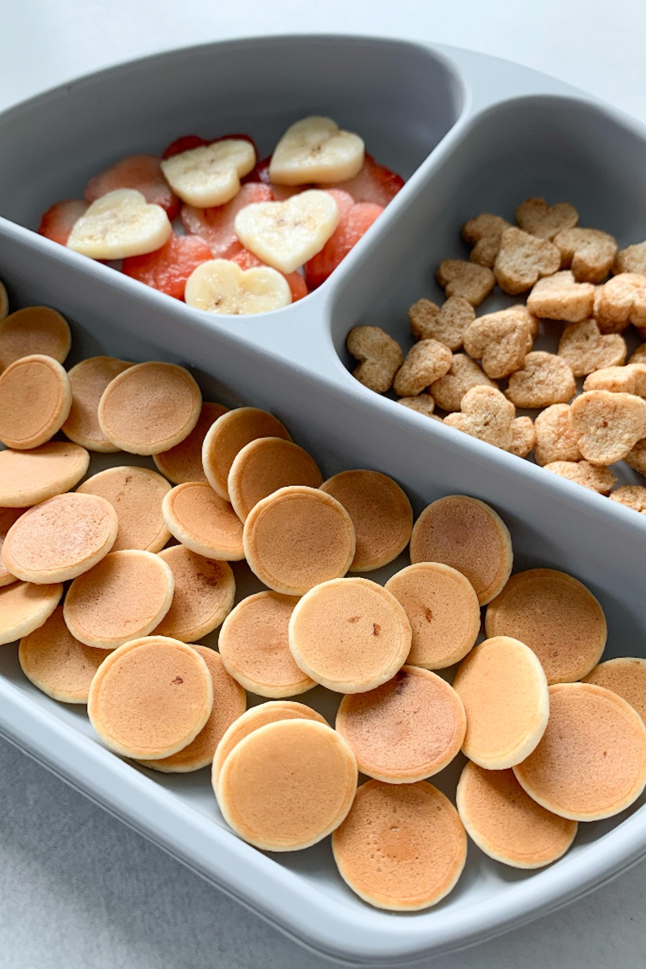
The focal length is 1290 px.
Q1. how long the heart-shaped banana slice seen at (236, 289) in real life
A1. 3 centimeters

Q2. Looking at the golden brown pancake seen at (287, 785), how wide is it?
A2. 3 centimeters

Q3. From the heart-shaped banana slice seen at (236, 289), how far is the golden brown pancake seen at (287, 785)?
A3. 14 centimeters

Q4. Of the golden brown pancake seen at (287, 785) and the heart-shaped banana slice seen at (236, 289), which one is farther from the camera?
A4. the heart-shaped banana slice

